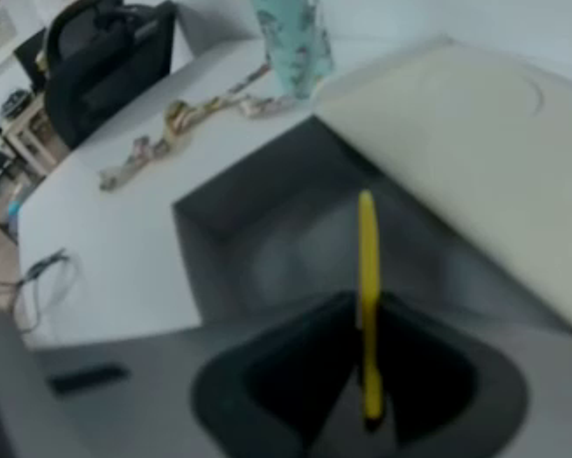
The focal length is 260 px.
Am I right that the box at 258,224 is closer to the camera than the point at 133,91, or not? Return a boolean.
true

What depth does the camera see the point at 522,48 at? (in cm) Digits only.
19.8

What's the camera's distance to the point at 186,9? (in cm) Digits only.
60.1

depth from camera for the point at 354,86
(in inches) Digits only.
6.1

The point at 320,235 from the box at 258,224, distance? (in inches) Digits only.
1.9

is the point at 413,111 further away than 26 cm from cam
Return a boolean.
false

